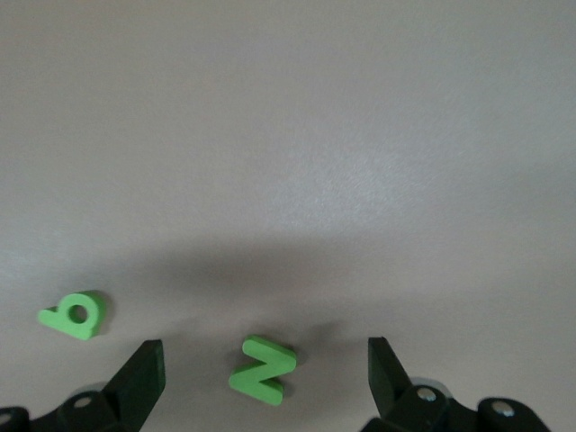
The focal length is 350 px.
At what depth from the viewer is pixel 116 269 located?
0.170 metres

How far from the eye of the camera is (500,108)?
0.167m

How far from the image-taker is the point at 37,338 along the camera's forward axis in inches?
6.67

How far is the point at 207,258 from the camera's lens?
17.0cm

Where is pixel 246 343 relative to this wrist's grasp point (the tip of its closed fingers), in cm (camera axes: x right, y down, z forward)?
(-1.0, -0.1, -0.1)

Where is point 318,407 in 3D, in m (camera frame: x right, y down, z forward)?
(0.014, 0.093, 0.169)

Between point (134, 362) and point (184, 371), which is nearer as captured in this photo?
point (134, 362)

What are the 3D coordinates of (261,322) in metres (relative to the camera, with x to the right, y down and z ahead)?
(-0.014, 0.051, 0.170)

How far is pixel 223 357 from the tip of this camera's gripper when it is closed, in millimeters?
24

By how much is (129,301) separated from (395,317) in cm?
13.0

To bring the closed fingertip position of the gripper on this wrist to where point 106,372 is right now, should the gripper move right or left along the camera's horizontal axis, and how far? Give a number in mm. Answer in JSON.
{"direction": "left", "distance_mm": 79}

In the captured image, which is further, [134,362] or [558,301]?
[558,301]

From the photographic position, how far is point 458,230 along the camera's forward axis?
0.551 feet

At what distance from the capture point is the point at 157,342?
0.475 ft

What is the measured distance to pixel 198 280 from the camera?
17.0 cm

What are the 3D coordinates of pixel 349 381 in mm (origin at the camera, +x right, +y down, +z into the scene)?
(29, 80, 169)

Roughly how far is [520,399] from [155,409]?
178 millimetres

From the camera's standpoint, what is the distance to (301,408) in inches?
6.66

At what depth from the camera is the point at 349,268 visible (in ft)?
0.555

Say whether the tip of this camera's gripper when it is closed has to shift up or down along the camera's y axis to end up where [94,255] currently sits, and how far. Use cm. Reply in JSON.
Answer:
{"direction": "up", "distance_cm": 4.1}

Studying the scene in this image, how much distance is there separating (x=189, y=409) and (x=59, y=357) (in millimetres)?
69

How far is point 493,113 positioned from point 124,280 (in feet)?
0.646

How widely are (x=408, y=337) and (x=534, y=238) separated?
0.255 feet

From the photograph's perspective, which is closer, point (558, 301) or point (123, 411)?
point (123, 411)

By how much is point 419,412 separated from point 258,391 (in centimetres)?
9.0
